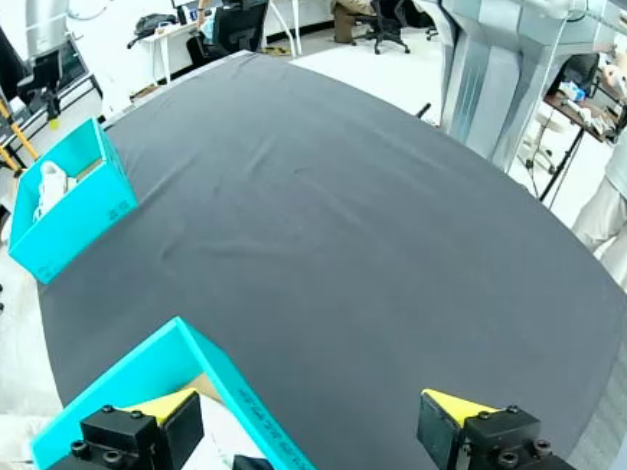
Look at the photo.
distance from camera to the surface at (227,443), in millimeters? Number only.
263
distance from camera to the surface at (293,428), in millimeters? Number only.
324
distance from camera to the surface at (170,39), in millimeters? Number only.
2448
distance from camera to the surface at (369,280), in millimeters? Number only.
444
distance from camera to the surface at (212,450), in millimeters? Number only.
244
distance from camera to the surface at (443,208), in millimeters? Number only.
520
